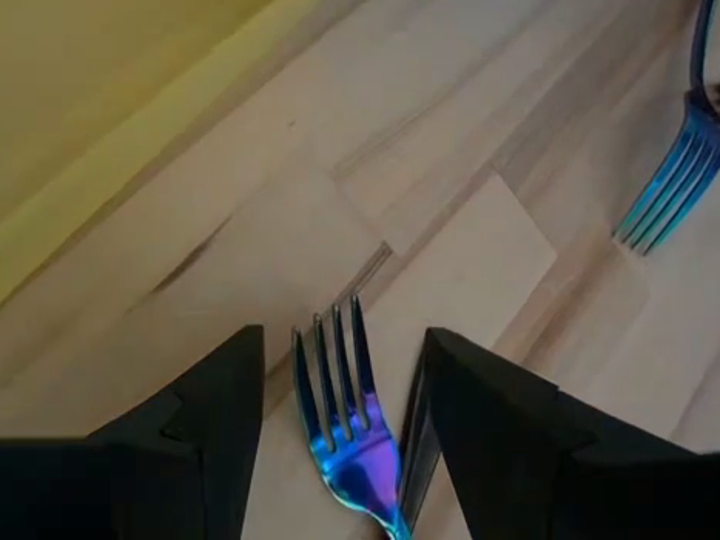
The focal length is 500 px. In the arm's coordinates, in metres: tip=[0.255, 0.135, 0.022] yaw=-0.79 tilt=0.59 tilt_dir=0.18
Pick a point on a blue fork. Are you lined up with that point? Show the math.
Blue fork: pixel (347, 434)
Spot straight below the gripper: (303, 349)
Error right in the picture ~ 0.014 m
Error up in the picture ~ -0.025 m
Picture right, in the arm's axes = (cos(yaw), sin(yaw)) = (cos(-0.79), sin(-0.79)) = (0.704, -0.710)
Picture up, in the arm's axes = (-sin(yaw), cos(yaw)) = (0.710, 0.704)
Move = error right * picture right + error up * picture up = 0.014 * (0.704, -0.710) + (-0.025) * (0.710, 0.704) = (-0.008, -0.028) m
New position = tip + move = (0.255, 0.135) + (-0.008, -0.028) = (0.247, 0.107) m
Distance to move = sqrt((-0.008)**2 + (-0.028)**2) = 0.029 m
Lined up (within 0.02 m)? 0.029 >= 0.02, so no
